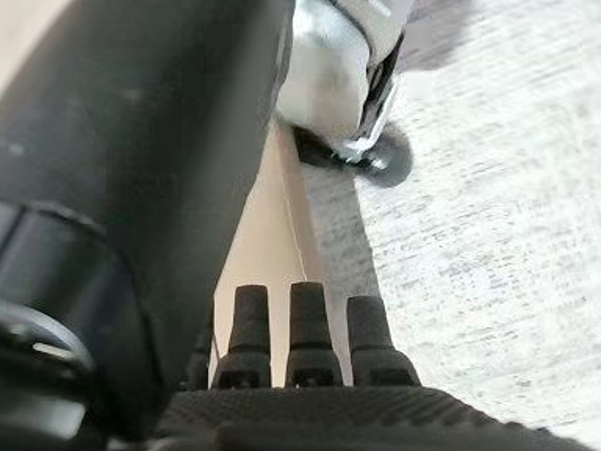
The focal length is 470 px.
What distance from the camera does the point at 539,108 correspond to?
568 mm

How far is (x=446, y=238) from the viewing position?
588 mm

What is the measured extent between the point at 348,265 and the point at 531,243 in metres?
0.202

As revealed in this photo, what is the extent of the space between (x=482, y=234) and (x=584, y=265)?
10.7 centimetres

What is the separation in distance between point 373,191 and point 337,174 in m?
0.049

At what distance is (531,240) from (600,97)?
161mm

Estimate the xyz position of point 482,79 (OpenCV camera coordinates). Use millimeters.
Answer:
(200, -161, 580)

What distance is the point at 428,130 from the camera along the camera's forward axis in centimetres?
59.1

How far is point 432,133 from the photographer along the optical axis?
0.590 meters

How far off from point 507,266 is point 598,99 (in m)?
0.195

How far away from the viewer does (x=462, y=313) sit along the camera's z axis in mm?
584

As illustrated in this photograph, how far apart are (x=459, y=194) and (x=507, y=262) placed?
3.71 inches

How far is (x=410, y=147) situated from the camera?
23.41 inches

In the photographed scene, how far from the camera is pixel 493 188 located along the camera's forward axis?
0.577 metres

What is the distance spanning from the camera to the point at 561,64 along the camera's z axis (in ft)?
1.850

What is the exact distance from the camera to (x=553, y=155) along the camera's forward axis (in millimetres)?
565

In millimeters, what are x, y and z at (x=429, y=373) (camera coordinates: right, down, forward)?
(158, 183, 593)

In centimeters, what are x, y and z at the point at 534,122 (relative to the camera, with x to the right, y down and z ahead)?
(25.2, -10.9, 56.9)
